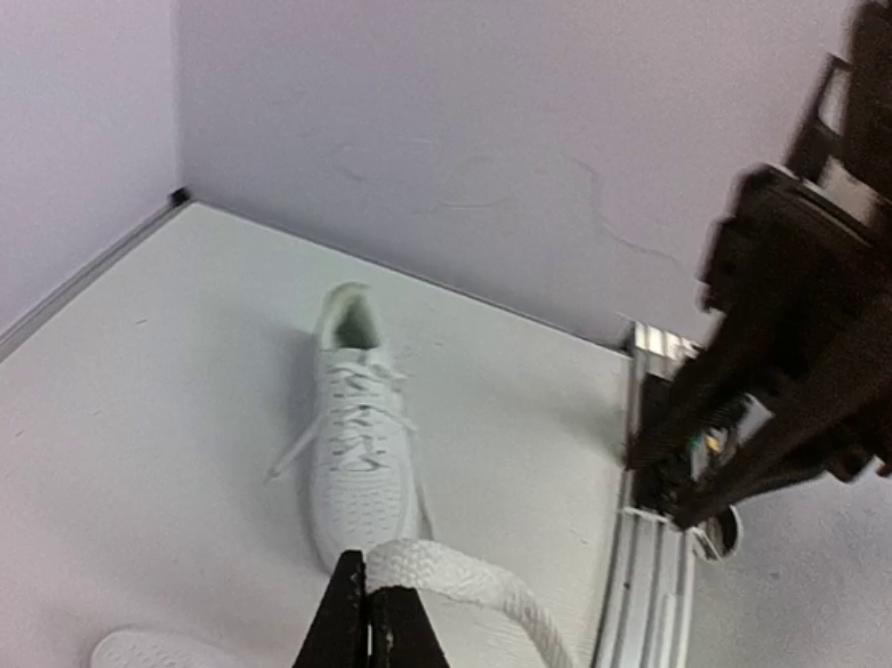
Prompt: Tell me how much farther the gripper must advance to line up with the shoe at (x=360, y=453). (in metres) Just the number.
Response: 0.282

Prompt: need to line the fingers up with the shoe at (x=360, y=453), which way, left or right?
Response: left

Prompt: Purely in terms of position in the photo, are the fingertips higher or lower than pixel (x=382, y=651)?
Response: higher

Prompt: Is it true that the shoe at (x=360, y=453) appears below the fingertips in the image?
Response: no

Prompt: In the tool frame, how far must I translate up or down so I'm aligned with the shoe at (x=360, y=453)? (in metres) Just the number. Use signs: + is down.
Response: 0.229

